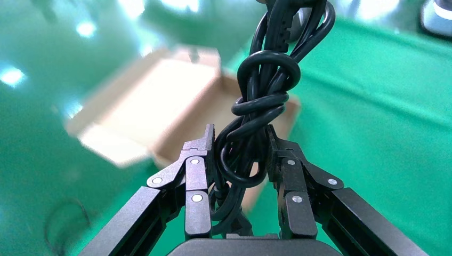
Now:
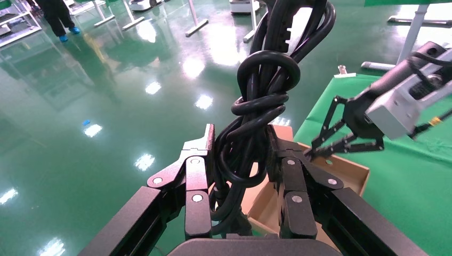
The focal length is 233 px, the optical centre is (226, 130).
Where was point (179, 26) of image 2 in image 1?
out of view
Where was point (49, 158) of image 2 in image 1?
out of view
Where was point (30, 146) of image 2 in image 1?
out of view
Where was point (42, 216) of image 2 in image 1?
out of view
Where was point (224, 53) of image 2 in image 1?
out of view
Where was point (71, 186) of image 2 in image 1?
out of view
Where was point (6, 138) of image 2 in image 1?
out of view
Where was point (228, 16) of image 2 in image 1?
out of view
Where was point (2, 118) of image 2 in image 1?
out of view
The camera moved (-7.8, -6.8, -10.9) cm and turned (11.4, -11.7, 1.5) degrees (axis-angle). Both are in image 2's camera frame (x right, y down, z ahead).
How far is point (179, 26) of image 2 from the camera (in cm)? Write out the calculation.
In image 1: out of view, so can't triangulate
Estimated depth ≈ 381.5 cm
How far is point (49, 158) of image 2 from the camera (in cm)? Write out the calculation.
In image 1: out of view, so can't triangulate
Estimated depth ≈ 203.3 cm
